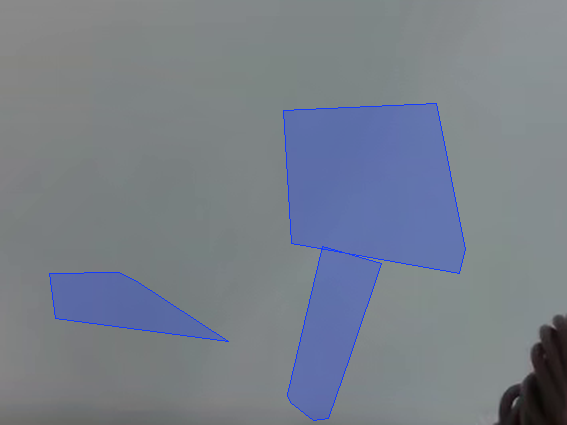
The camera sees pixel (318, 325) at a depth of 0.54m.
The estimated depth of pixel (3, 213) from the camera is 0.39m.
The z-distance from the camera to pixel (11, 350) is 0.44m.
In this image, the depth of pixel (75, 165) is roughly 0.39m.
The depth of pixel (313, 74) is 0.42m.
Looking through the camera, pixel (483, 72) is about 0.48m away.
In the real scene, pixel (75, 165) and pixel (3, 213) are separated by 0.03m, point to point.
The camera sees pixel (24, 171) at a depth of 0.38m.
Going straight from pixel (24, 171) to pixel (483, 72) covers 0.23m.
